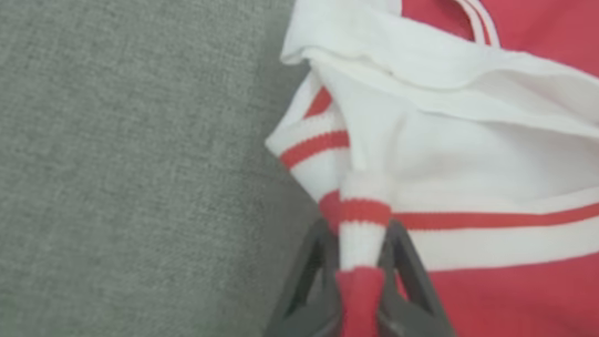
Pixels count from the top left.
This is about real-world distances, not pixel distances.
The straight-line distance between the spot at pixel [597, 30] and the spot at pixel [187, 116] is 19.4 cm.
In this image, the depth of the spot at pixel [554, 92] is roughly 13.8 cm.
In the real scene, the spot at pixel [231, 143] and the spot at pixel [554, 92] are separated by 8.5 cm, point to point.
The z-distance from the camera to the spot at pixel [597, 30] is 23.7 cm.
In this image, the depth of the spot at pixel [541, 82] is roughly 13.7 cm.
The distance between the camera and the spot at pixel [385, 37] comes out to 13.9 cm.
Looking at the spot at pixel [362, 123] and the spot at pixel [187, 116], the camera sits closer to the spot at pixel [362, 123].
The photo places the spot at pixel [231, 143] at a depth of 14.3 cm.
